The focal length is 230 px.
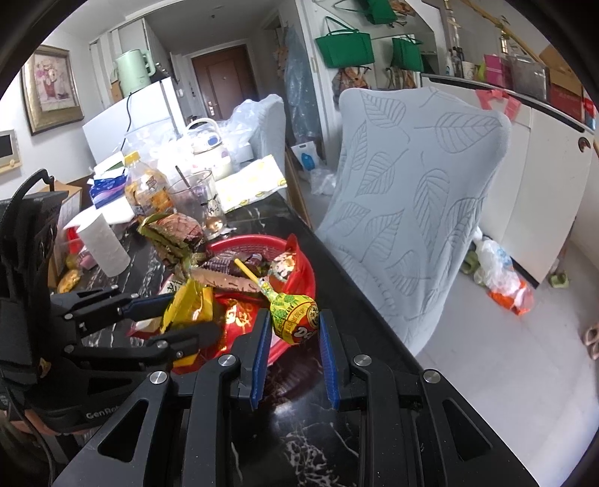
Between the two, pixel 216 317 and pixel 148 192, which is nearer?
pixel 216 317

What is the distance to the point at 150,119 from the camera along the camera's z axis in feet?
2.514

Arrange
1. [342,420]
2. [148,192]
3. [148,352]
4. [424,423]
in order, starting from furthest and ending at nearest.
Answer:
[148,192] → [342,420] → [148,352] → [424,423]

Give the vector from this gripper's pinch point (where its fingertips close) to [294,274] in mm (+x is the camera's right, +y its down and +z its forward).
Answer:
(-1, -21, 63)

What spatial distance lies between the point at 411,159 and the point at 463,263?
1.025m

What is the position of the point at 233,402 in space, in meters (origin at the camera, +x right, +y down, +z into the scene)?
(-0.020, 0.048, 0.063)

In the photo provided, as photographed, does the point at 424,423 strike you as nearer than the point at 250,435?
Yes

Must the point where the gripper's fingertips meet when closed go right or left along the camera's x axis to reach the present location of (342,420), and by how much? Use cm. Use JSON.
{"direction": "right", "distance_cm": 4.0}

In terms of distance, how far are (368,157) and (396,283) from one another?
0.969ft

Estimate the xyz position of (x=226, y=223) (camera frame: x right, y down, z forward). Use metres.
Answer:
(-0.128, -0.060, 0.417)

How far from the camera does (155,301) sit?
0.155 m

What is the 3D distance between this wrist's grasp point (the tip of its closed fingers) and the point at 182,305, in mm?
82

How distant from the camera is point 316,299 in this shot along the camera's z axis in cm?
26.2

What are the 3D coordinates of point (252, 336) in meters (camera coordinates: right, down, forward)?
(-0.018, 0.034, 0.093)

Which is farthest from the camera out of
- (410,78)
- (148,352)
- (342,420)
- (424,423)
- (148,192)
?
(410,78)

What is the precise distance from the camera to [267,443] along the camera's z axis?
15.0 cm

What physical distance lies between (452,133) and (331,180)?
60.90 inches

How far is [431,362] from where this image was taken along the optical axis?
77.5 cm

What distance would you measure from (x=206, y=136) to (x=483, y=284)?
1.403 meters

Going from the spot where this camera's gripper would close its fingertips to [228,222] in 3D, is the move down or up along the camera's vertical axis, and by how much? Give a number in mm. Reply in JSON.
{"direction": "up", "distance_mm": 101}

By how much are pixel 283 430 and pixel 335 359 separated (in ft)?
0.456

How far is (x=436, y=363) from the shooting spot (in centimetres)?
76.5

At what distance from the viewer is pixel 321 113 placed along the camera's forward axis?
1684 millimetres

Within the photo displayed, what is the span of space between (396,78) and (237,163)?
2.010m

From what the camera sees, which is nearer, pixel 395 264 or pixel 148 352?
pixel 148 352

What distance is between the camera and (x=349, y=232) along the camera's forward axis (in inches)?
22.52

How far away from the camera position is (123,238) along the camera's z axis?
1.660 ft
